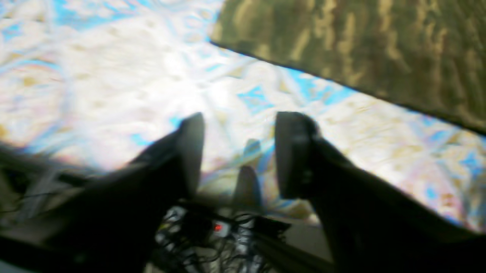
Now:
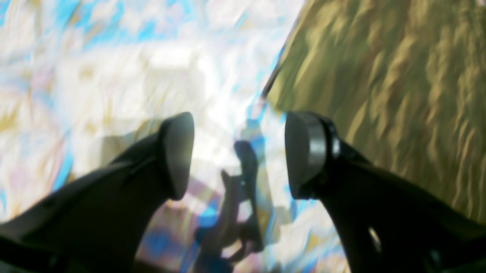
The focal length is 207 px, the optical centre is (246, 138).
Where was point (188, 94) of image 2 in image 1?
[144, 48]
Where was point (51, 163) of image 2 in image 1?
[56, 105]
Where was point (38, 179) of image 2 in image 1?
[49, 115]
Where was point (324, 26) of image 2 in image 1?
out of view
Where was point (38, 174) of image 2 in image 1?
[48, 112]
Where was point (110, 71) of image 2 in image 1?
[87, 44]
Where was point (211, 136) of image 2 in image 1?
[166, 72]
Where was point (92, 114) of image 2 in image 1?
[78, 72]
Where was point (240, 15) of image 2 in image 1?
out of view
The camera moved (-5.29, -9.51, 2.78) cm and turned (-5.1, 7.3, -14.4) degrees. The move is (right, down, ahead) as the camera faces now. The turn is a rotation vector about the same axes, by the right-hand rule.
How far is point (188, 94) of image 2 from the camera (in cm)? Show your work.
In image 1: (144, 48)
Lens distortion: small
Without the rotation = (144, 48) rotated by (5.1, -7.3, 14.4) degrees = (135, -11)
Shift in y = -11 - 94 = -105 px
Pixels from centre = -11 - 138 = -149 px
Depth = (focal length * move down - pixels from centre * move ahead) / shift = (207 * (-9.51) - (-149) * 2.78) / (-105) = (-1968.57 - (-414.22)) / (-105) = -1554.35 / (-105) = 14.8 cm
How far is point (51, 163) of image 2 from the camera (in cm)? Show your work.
In image 1: (56, 105)
Lens distortion: small
Without the rotation = (56, 105) rotated by (5.1, -7.3, 14.4) degrees = (14, 21)
Shift in y = 21 - 163 = -142 px
Pixels from centre = 21 - 138 = -117 px
Depth = (focal length * move down - pixels from centre * move ahead) / shift = (207 * (-9.51) - (-117) * 2.78) / (-142) = (-1968.57 - (-325.26)) / (-142) = -1643.31 / (-142) = 11.6 cm
